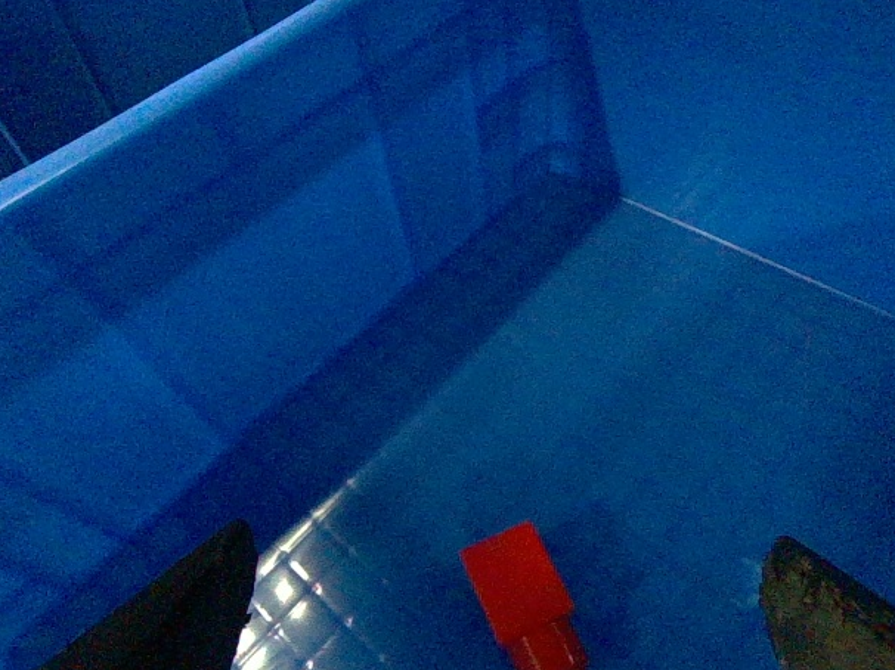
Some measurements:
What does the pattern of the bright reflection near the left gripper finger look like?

It looks like a shiny grid of crossing lines with bright white spots.

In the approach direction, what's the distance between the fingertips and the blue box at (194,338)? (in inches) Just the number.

5.6

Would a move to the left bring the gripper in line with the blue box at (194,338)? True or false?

true

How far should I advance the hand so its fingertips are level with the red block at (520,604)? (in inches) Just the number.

2.5

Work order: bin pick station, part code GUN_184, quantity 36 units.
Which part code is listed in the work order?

The part code listed is GUN_184.

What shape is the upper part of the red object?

It is a rectangular block with flat sides and sharp corners.

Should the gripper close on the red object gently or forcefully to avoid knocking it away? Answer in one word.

Gently

